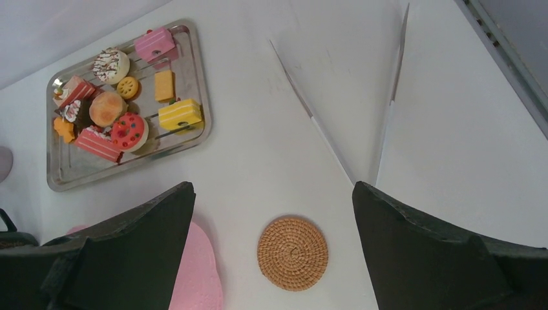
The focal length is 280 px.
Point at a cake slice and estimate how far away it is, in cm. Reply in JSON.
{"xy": [94, 141], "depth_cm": 48.5}
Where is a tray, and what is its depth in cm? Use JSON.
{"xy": [77, 168], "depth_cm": 52.3}
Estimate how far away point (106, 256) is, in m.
0.072
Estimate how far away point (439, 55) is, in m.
0.399
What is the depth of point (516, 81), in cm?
36.7
